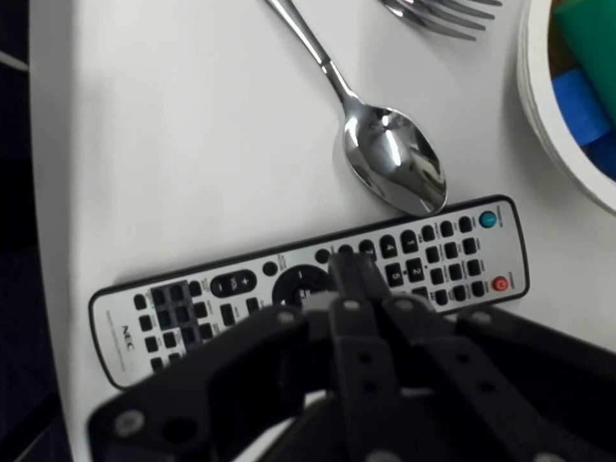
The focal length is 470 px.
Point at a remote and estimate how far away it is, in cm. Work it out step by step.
Position in the image: (267, 283)
Endpoints: (94, 341), (524, 242)
Size in the image = sqrt((524 - 94)**2 + (341 - 242)**2) = 441 px
Real size ~ 20.7 cm
Depth = focal length * real size / size in the image = 470 * 20.7 / 441 = 22.1 cm
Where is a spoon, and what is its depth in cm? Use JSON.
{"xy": [395, 160], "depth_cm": 21.1}
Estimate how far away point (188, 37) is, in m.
0.230
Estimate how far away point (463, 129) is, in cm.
23.4
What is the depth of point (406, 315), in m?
0.123
